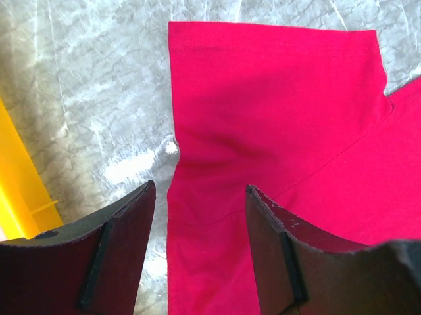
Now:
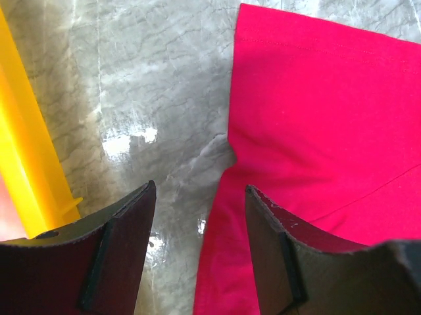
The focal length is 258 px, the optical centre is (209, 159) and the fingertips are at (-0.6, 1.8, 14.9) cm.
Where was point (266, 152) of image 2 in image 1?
[211, 145]
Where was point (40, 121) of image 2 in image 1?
[19, 143]
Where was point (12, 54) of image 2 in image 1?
out of view
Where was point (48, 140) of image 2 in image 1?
[27, 157]
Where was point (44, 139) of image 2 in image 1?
[23, 157]
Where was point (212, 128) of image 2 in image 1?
[161, 130]
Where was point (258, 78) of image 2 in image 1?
[195, 81]
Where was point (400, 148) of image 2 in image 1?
[338, 126]
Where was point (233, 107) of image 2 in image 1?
[176, 109]
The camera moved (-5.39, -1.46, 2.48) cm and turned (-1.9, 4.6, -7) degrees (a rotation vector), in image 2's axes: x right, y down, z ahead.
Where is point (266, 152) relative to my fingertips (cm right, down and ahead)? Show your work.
Same point in image 1: (211, 145)
Lens distortion: small
Without the rotation = (211, 145) rotated by (1.9, -4.6, 7) degrees = (193, 135)
Disparity in x = 193 - 266 = -73 px
Pixels from centre = 193 - 209 = -16 px
Depth = (focal length * move right - pixels from centre * move ahead) / disparity = (258 * (-5.39) - (-16) * 2.48) / (-73) = (-1390.62 - (-39.68)) / (-73) = -1350.94 / (-73) = 18.5 cm
Right of the camera = (x - centre x) * depth / focal length = (266 - 209) * 18.5 / 258 = 4.1 cm
Down from the camera = (y - centre y) * depth / focal length = (152 - 159) * 18.5 / 258 = -0.5 cm
Offset = (right, down, depth) - fingertips = (4.1, -0.5, 18.5) - (-0.6, 1.8, 14.9) = (4.7, -2.3, 3.6) cm
Would the fingertips close on that exact spot? no
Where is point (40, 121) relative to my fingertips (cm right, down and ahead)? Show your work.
Same point in image 1: (19, 143)
Lens distortion: small
Without the rotation = (19, 143) rotated by (1.9, -4.6, 7) degrees = (-12, 107)
Disparity in x = -12 - 40 = -52 px
Pixels from centre = -12 - 209 = -221 px
Depth = (focal length * move right - pixels from centre * move ahead) / disparity = (258 * (-5.39) - (-221) * 2.48) / (-52) = (-1390.62 - (-548.08)) / (-52) = -842.54 / (-52) = 16.2 cm
Right of the camera = (x - centre x) * depth / focal length = (40 - 209) * 16.2 / 258 = -10.6 cm
Down from the camera = (y - centre y) * depth / focal length = (121 - 159) * 16.2 / 258 = -2.4 cm
Offset = (right, down, depth) - fingertips = (-10.6, -2.4, 16.2) - (-0.6, 1.8, 14.9) = (-10.0, -4.2, 1.3) cm
Would the fingertips close on that exact spot? no
